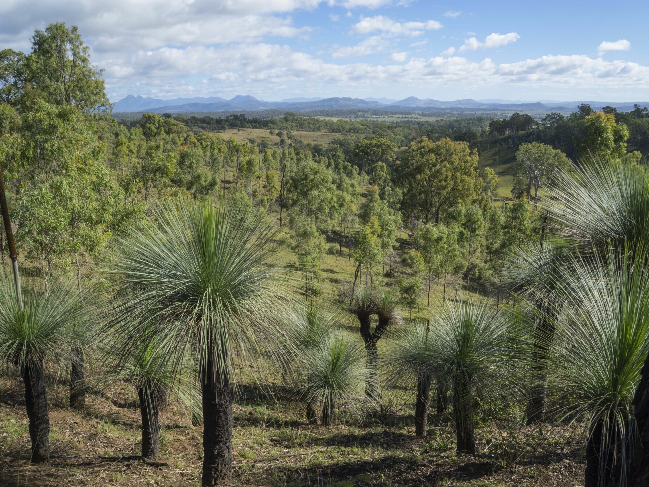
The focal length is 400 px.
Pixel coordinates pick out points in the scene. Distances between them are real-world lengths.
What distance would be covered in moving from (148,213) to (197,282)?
1235cm

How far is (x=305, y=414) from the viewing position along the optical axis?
1255cm

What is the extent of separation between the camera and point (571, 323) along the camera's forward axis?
173 inches

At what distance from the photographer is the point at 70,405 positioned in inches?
391

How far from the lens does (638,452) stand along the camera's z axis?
2772 millimetres

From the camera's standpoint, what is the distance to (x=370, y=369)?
10.8 m

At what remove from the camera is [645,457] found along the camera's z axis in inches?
106

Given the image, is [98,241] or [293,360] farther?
[98,241]

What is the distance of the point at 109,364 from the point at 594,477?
694 cm

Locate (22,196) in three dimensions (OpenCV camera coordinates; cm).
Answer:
(-782, -123, 1008)

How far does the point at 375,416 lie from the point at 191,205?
9.87 meters

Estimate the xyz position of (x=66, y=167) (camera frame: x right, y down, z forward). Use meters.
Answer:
(-7.91, -2.32, 11.96)

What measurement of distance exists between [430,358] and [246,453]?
4490mm

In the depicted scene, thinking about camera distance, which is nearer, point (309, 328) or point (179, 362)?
point (179, 362)

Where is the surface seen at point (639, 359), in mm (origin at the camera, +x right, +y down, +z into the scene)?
(2712, 999, 3511)

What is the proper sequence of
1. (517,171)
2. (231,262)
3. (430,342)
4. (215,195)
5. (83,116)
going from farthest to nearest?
1. (517,171)
2. (215,195)
3. (83,116)
4. (430,342)
5. (231,262)

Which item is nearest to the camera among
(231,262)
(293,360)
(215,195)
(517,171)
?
(231,262)

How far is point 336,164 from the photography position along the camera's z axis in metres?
72.2

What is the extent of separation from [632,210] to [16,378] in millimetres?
10345

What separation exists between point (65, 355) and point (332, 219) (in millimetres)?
33961

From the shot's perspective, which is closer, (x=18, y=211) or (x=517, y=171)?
(x=18, y=211)

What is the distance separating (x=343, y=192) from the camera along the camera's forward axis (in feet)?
136

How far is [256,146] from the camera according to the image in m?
72.2
